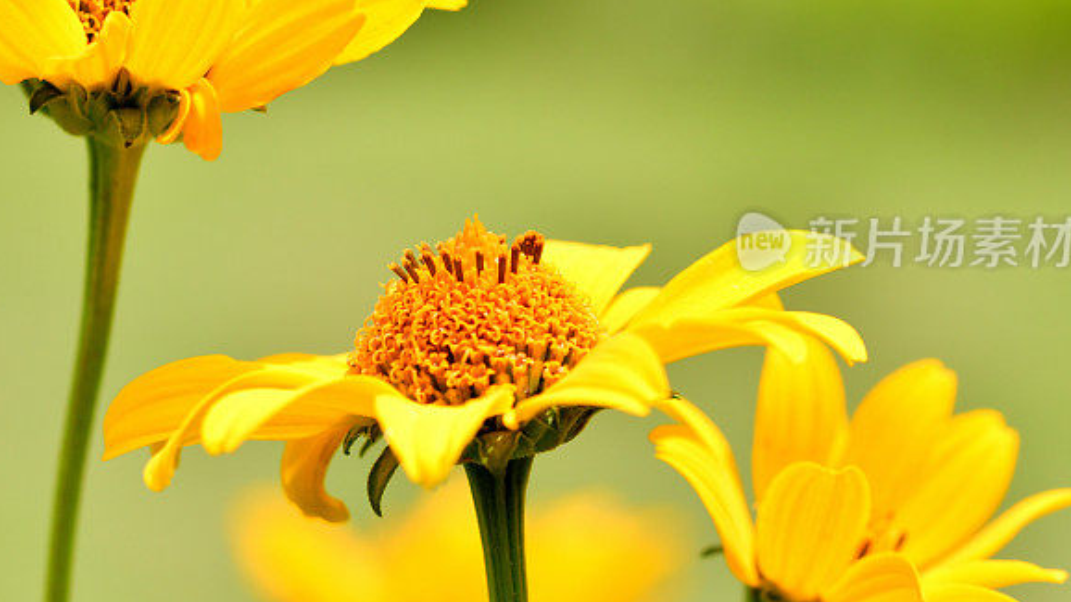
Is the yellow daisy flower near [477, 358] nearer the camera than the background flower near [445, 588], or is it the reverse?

The yellow daisy flower

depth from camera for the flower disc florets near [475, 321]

21.2 cm

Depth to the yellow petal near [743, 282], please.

20.7 cm

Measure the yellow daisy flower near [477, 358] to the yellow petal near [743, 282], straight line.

2.3 cm

